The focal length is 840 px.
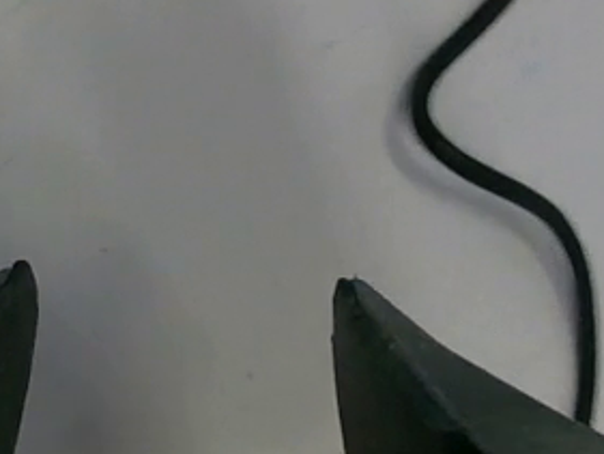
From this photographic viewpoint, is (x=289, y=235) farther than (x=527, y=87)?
No

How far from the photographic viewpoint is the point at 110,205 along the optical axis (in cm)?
23.1

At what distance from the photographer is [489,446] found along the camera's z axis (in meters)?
0.079

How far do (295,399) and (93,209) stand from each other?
95 mm

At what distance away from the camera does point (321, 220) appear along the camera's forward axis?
0.878 feet

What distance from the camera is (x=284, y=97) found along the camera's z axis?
0.824ft

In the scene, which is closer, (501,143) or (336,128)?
(336,128)

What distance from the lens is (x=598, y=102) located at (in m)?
0.317

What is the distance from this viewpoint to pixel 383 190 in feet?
0.909

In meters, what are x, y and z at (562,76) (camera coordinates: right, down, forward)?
(0.091, -0.053, 0.305)

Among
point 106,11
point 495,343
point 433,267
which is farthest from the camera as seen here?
point 495,343

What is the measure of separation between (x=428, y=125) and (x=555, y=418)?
180 millimetres

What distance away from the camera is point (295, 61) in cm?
25.0

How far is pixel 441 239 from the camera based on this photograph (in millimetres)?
293

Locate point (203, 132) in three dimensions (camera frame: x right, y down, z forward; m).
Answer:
(-0.029, -0.027, 0.240)

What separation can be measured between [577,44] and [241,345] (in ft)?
0.523

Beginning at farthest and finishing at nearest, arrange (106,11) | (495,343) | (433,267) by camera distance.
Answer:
(495,343)
(433,267)
(106,11)

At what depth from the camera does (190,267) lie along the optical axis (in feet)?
0.813

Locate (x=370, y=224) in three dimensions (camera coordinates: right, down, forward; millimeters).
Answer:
(22, -1, 277)

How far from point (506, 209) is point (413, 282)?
4.4cm

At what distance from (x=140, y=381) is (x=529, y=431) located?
18.0 cm

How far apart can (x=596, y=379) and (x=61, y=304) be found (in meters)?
0.215

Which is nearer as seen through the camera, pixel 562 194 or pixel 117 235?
pixel 117 235
